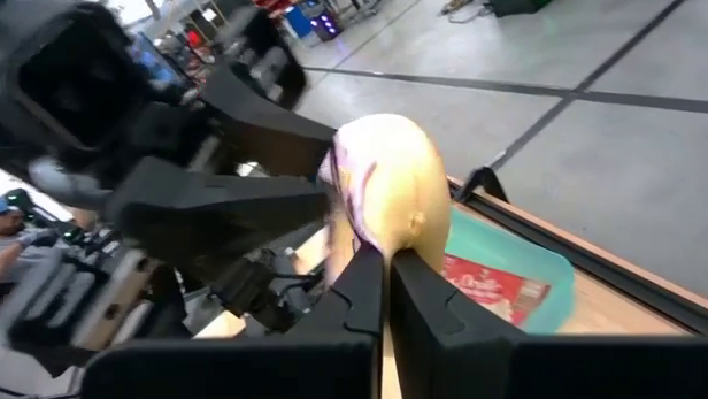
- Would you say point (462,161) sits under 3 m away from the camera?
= yes
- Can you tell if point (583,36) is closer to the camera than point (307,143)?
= no
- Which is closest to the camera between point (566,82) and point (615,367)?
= point (615,367)
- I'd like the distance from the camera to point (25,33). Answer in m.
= 0.14
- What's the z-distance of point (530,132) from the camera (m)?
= 1.99
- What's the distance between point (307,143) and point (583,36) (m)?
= 2.85
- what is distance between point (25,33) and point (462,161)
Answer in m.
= 2.14
